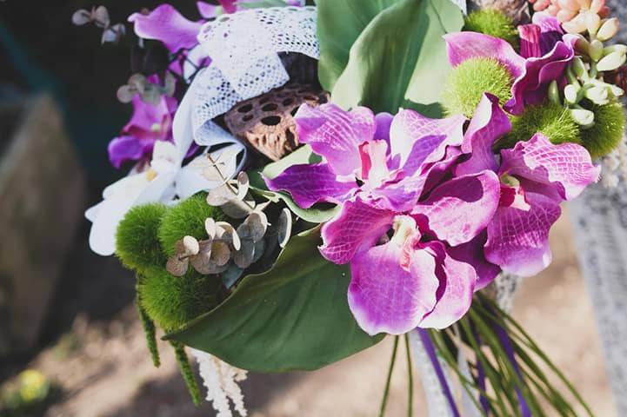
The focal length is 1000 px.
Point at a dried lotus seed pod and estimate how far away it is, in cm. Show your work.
Location: (272, 118)
Opposite edges: (239, 137), (324, 91)
Size in pixels = sqrt((324 - 239)^2 + (137 - 91)^2) = 97 px
Physical size: about 5.9 cm
Depth = focal length * physical size / size in pixels = 1000 * 5.9 / 97 = 60.8 cm
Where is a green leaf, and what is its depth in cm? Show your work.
Location: (284, 316)
Opposite edges: (166, 337), (345, 295)
Size in pixels = sqrt((345 - 166)^2 + (337 - 295)^2) = 184 px
Physical size: about 10.8 cm
Depth = focal length * physical size / size in pixels = 1000 * 10.8 / 184 = 58.7 cm
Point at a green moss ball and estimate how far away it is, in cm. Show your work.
Location: (176, 296)
Opposite edges: (139, 299), (217, 294)
Size in pixels = sqrt((217 - 139)^2 + (299 - 294)^2) = 78 px
Physical size: about 4.5 cm
Depth = focal length * physical size / size in pixels = 1000 * 4.5 / 78 = 57.7 cm
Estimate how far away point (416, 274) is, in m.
0.545
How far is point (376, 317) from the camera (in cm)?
54.0
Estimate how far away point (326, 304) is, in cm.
59.7
